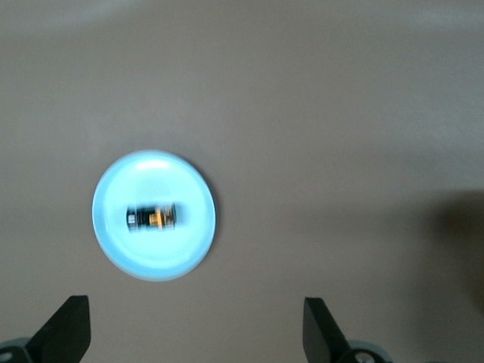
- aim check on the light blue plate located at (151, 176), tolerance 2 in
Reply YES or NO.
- NO.
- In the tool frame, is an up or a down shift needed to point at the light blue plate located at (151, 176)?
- For pointing at the light blue plate located at (151, 176), the required vertical shift in the gripper's own frame is up.
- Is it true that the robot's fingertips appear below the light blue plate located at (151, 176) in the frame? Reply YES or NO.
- YES.
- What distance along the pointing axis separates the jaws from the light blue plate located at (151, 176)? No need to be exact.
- Ignoring sideways offset, the light blue plate located at (151, 176) is ahead of the fingertips along the approach axis by 37 cm.
